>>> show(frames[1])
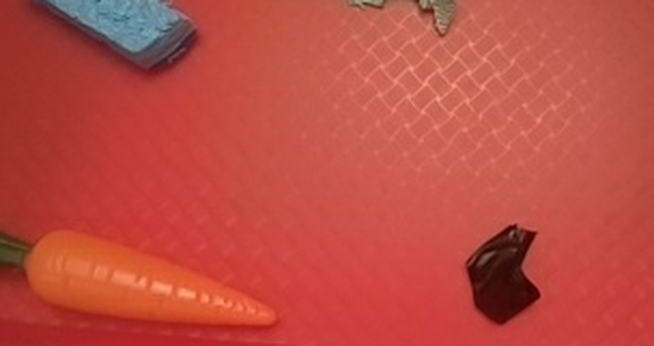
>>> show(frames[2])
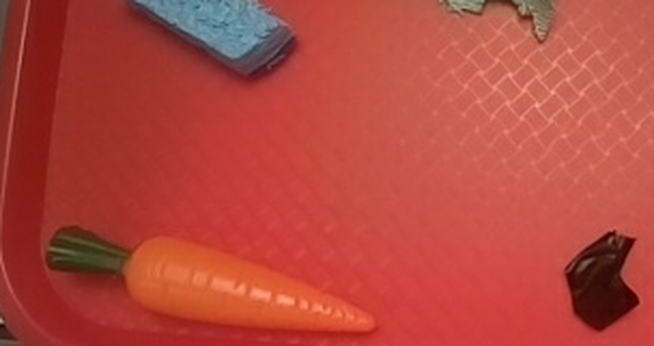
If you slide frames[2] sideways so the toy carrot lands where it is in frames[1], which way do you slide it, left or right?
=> left
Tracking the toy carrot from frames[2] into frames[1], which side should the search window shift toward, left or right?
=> left
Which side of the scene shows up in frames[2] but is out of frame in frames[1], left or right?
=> left
